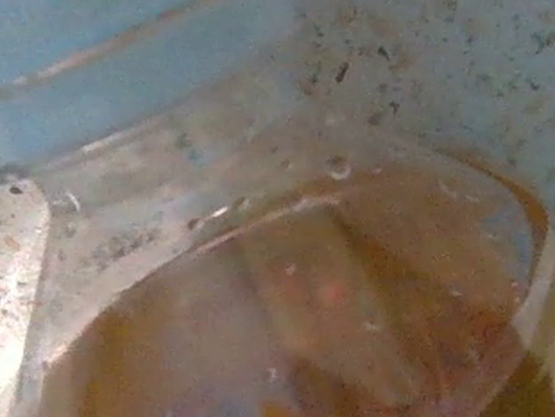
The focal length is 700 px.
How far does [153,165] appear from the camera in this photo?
99mm

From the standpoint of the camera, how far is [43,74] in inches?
3.80

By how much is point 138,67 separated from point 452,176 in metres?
0.044

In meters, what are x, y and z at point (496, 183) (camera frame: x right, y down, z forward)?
(0.031, -0.004, 0.098)

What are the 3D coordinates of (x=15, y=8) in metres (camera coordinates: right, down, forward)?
(-0.032, -0.025, 0.095)

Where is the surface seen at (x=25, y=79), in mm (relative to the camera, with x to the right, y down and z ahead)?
(-32, -16, 97)

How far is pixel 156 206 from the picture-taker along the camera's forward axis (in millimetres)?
99

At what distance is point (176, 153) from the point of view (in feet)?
0.324

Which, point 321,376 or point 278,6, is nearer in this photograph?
point 321,376

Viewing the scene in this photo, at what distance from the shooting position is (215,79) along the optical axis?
0.097 metres

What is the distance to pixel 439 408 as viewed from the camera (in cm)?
6.0

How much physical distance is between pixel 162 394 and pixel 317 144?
0.041 meters

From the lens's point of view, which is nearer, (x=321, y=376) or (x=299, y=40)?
(x=321, y=376)

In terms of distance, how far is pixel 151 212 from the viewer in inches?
3.93

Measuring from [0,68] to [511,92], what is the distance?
0.067m

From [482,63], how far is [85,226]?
0.061 metres

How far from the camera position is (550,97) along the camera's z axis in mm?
95

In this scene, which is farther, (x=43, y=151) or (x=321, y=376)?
(x=43, y=151)

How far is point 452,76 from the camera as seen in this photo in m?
0.095

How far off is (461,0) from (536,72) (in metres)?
0.014
